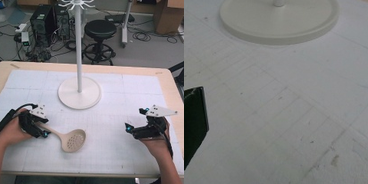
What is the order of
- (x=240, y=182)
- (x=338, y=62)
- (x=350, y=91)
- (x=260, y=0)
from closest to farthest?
1. (x=240, y=182)
2. (x=350, y=91)
3. (x=338, y=62)
4. (x=260, y=0)

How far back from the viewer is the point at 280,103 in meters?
0.209

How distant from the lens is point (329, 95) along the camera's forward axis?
214 millimetres

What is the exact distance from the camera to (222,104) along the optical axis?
211 millimetres

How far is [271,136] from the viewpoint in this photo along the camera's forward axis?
0.184 m

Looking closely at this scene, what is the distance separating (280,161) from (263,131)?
0.033m

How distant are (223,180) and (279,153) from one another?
50 millimetres

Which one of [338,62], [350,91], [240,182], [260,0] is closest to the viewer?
[240,182]

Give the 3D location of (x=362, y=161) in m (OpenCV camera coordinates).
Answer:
(0.073, 0.059, 0.165)

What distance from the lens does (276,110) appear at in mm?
203

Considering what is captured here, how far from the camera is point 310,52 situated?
0.264m

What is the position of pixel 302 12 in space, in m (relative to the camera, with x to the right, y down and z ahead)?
(0.043, -0.130, 0.314)

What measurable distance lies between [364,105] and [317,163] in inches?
3.24

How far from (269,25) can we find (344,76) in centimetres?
13.9

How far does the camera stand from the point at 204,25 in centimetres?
32.0

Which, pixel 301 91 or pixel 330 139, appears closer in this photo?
pixel 330 139

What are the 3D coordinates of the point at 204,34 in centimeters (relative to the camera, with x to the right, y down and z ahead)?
(-11.2, -9.1, 30.3)

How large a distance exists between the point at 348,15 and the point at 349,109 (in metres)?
0.201

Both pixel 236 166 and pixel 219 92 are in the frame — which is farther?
pixel 219 92

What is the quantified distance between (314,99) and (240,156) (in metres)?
0.096

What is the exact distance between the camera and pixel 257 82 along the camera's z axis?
23.0cm

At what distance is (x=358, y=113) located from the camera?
0.648 ft

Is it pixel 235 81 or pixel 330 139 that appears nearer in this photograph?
pixel 330 139
